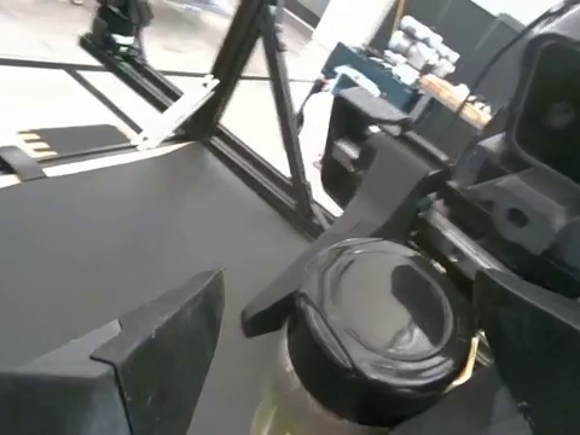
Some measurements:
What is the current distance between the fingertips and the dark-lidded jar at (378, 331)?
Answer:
~2.1 cm.
